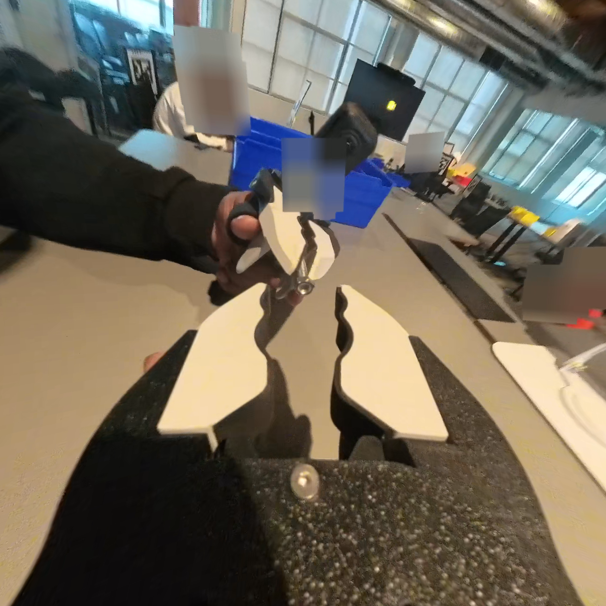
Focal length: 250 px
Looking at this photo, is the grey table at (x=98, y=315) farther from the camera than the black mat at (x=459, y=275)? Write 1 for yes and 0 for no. 0
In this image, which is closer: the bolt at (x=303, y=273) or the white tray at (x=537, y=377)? The bolt
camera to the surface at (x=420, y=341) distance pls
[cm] 8.8cm
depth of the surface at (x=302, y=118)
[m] 4.995m
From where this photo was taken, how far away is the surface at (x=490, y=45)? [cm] 436.8cm
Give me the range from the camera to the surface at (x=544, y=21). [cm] 361.0cm
